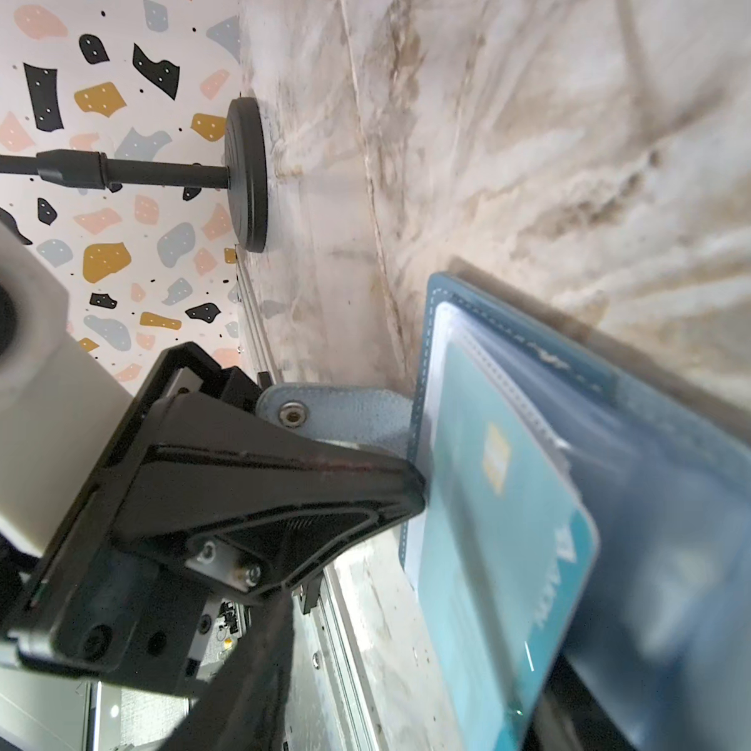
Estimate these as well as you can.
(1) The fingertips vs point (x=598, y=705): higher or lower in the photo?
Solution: Higher.
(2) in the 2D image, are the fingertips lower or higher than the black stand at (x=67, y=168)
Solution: Lower.
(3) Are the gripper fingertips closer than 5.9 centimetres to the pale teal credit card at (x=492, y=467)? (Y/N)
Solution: Y.
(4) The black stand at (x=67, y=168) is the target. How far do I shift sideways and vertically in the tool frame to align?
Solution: Left by 24.0 centimetres, then up by 7.6 centimetres.
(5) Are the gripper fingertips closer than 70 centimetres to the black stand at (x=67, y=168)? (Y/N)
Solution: Y.
